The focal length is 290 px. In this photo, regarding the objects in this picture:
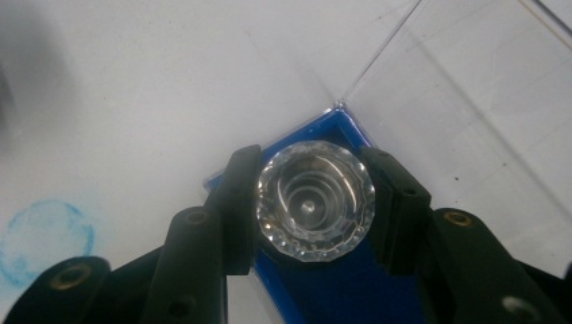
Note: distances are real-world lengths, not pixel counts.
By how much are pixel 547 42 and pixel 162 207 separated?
26.2 cm

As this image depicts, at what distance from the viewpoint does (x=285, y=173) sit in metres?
0.086

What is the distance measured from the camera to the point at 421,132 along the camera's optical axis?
6.81 inches

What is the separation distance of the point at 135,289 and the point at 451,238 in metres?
0.070

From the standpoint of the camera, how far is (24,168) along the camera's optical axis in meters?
0.165

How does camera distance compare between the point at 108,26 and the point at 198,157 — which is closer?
the point at 198,157

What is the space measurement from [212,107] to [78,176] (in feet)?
0.276

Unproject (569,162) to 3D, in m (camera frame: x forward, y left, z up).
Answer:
(0.168, -0.164, 0.000)

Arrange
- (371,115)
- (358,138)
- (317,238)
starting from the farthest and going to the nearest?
(371,115) → (358,138) → (317,238)

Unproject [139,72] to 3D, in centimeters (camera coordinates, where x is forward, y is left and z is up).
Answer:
(18.3, 9.1, 5.6)

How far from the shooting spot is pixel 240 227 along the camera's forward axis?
76mm

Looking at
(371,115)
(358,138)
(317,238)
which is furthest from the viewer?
(371,115)

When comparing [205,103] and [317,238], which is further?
[205,103]

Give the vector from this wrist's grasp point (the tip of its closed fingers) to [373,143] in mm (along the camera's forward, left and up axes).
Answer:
(43, -38, 16)

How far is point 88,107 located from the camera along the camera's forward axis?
176mm

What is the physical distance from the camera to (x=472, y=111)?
177mm

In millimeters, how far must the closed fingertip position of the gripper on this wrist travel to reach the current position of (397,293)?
73

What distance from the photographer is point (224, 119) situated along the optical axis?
174 mm

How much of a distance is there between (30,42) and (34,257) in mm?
136

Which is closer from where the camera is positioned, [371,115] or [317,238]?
[317,238]

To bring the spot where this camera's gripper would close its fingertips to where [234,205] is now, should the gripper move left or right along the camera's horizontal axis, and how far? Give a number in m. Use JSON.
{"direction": "left", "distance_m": 0.022}

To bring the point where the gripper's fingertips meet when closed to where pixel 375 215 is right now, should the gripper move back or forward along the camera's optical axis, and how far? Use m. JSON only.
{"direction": "back", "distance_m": 0.026}

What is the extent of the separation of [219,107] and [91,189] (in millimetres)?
85

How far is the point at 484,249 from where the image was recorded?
0.199 feet

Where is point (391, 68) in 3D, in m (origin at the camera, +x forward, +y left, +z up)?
(0.185, -0.067, 0.059)

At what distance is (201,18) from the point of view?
0.638ft

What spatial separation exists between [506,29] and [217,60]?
0.632ft
